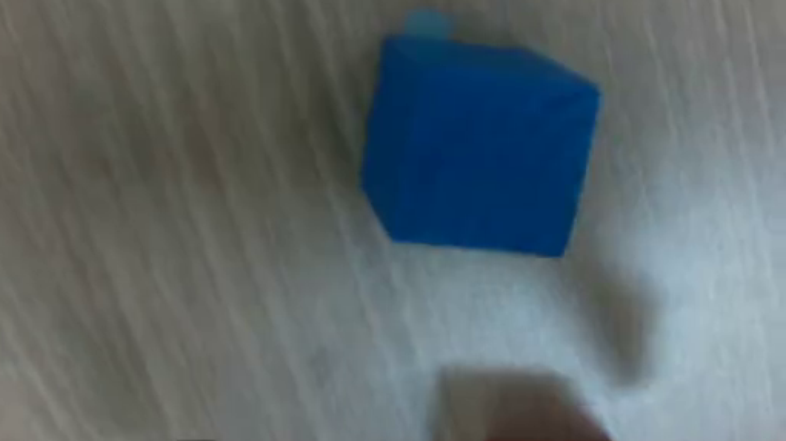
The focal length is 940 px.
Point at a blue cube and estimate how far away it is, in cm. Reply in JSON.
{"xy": [480, 128], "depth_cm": 12.5}
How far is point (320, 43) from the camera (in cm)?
14.7
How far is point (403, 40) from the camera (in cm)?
14.3
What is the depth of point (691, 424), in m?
0.17
